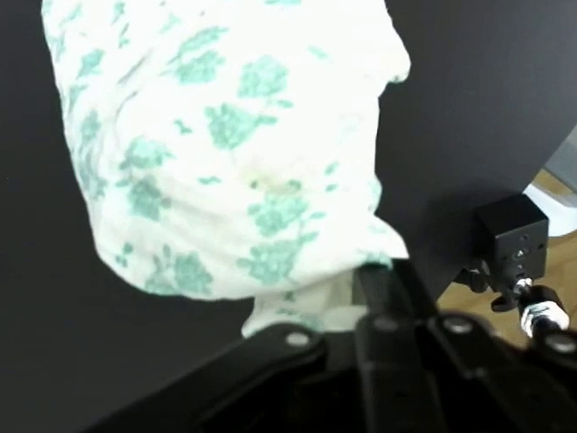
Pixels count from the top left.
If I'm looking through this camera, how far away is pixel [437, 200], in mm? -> About 485 mm.
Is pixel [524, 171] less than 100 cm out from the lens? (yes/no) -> Yes.
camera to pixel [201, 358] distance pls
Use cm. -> About 52.2 cm.
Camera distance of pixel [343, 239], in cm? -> About 16.4 cm.
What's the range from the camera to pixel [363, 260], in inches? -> About 6.5 in.
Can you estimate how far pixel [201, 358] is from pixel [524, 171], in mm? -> About 298 mm.
